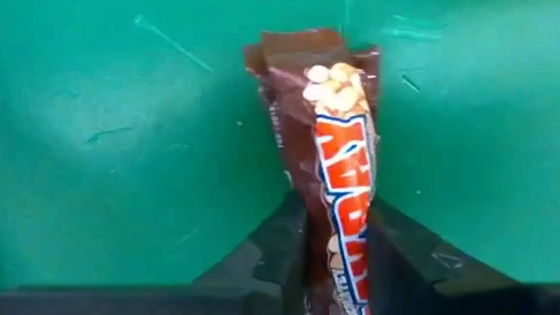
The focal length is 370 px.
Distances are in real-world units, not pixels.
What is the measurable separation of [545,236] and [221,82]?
0.371ft

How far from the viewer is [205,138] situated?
0.377 ft

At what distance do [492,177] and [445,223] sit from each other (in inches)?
0.80

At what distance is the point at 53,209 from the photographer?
129mm

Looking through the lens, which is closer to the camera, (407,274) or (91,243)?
(407,274)

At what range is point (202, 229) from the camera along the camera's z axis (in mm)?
124

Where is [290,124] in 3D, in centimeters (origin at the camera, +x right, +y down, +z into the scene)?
(0.3, -0.8, 8.6)

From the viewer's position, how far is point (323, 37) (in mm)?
90

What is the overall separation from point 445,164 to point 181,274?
0.306ft

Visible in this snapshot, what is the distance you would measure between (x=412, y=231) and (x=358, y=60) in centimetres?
4.7

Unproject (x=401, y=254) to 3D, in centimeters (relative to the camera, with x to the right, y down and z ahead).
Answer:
(2.2, 1.7, 6.7)

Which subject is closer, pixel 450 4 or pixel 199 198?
pixel 450 4

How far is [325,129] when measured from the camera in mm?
81

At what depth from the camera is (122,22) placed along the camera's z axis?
0.353 feet

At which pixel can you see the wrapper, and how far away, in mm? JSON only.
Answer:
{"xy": [343, 259], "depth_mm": 85}

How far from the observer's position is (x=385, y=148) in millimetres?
110

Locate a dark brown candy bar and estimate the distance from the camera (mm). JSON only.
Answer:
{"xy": [329, 127], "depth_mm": 81}

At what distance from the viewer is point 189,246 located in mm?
127
